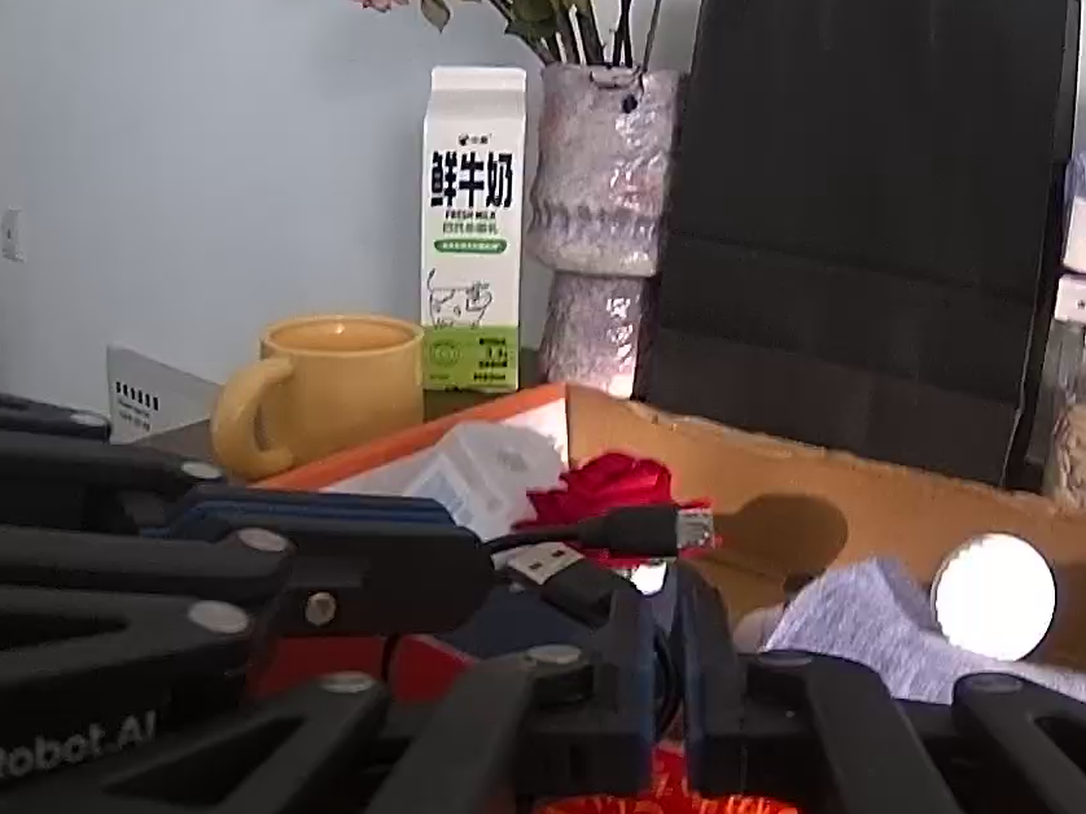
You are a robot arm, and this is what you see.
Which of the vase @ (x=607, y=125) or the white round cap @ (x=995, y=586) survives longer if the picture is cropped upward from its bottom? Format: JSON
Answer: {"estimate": "the vase"}
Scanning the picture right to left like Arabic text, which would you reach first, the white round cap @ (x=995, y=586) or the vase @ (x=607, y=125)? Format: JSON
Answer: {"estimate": "the white round cap"}
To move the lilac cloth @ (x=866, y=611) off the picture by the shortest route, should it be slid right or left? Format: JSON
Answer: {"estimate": "right"}
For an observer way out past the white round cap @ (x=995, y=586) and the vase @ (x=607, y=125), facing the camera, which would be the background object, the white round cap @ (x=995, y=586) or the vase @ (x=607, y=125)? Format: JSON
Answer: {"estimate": "the white round cap"}
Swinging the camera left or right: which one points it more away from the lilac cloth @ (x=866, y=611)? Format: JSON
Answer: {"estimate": "left"}
